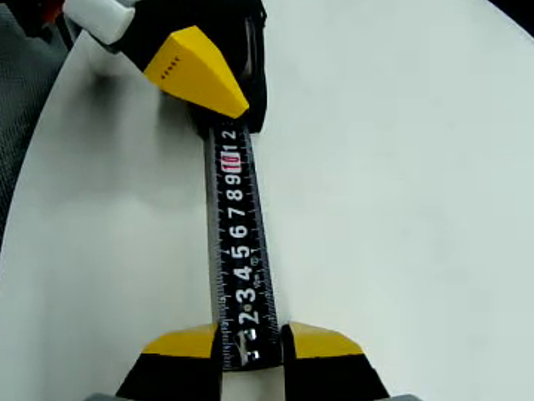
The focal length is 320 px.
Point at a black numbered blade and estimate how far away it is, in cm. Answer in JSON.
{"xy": [242, 291], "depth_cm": 11.8}
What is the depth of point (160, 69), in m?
0.133
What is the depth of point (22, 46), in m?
0.221
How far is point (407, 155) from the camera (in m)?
0.173
